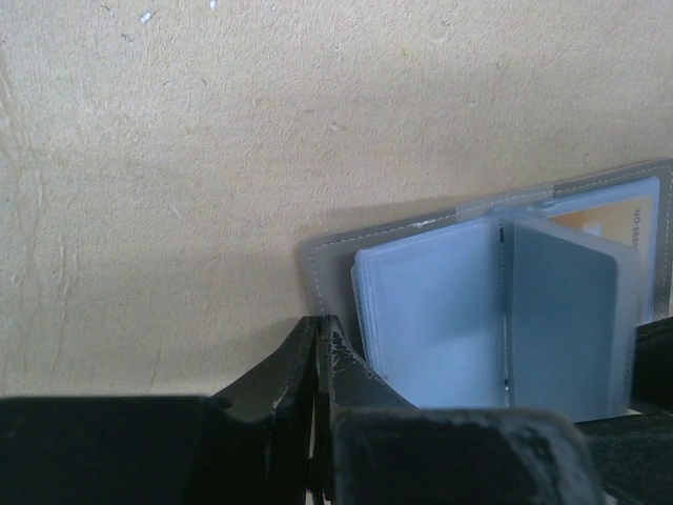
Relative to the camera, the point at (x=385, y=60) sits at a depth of 0.137 m.
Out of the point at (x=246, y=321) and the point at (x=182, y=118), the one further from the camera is the point at (x=246, y=321).
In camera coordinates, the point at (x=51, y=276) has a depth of 0.134 m.
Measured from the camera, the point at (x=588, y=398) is 0.133 m away.
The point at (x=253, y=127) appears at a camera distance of 0.134 m.
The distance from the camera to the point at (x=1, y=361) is 0.138 m.
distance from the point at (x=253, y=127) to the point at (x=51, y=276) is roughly 0.083 m
